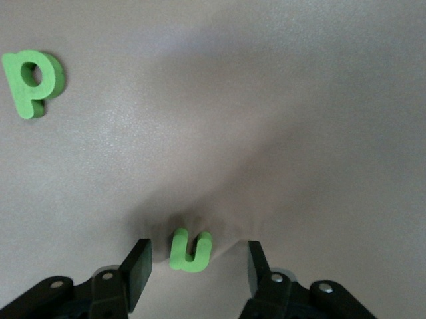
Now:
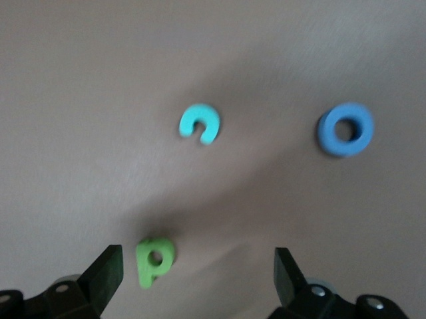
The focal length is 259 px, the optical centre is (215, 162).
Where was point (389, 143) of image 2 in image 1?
out of view
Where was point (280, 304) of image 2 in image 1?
on the gripper
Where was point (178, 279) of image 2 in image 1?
[76, 106]
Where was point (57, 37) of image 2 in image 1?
out of view
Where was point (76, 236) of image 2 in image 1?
out of view
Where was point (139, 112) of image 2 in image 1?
out of view
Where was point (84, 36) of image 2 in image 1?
out of view
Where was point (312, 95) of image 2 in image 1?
out of view
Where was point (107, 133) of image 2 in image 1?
out of view
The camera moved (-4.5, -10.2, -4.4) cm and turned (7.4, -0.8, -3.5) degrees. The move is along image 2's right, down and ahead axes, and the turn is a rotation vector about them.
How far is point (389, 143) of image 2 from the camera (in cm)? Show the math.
Match in image 1: out of view, so can't triangulate
Depth by eye ≈ 17.6 cm
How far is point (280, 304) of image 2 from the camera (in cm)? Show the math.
Match in image 1: it moves with the camera, so can't triangulate
Depth by eye ≈ 18.8 cm
